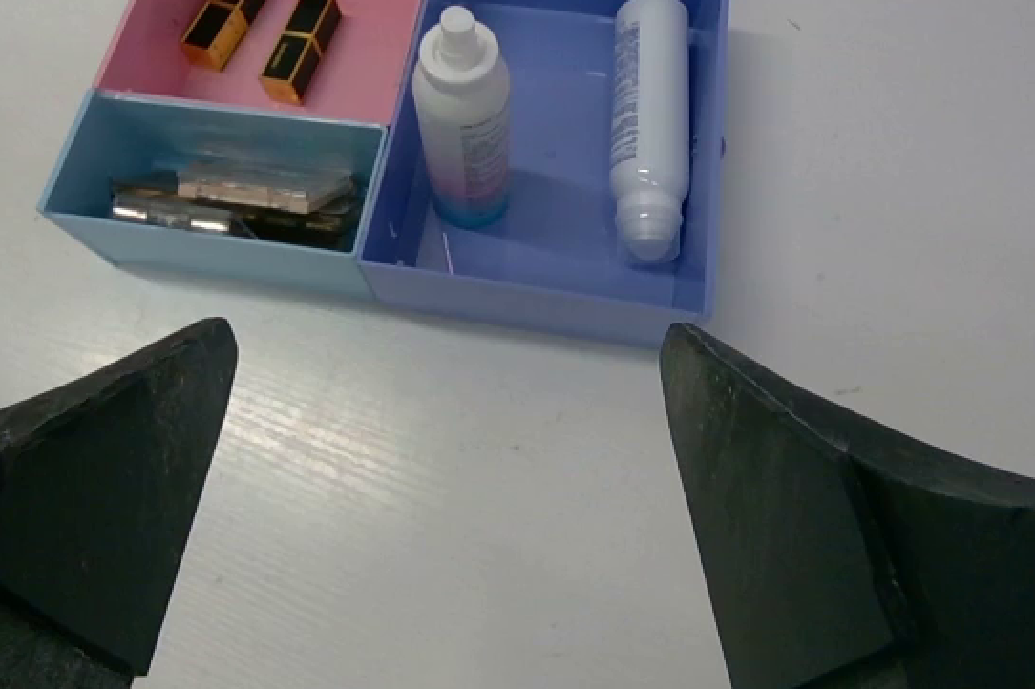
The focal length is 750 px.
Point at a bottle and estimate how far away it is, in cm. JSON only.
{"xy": [463, 84], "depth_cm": 31.3}
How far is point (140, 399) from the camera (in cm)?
11.0
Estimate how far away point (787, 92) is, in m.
0.47
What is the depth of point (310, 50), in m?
0.47
